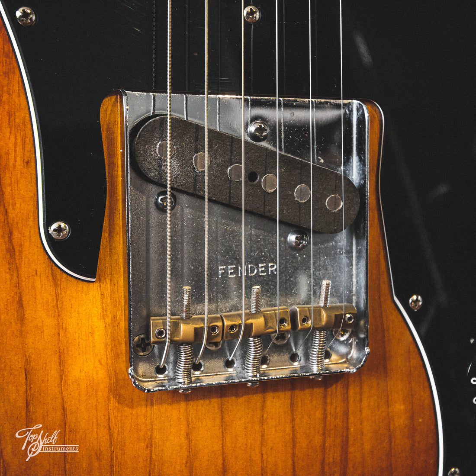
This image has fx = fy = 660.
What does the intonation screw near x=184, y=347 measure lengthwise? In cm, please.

Around 3.4 centimeters, longest side.

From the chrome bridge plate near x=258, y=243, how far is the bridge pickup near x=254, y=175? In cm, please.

Approximately 2.3 centimeters.

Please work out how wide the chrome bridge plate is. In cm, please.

8.2 centimeters

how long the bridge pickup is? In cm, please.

I'd say 7.7 centimeters.

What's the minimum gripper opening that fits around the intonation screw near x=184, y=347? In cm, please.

Somewhere near 0.5 centimeters.

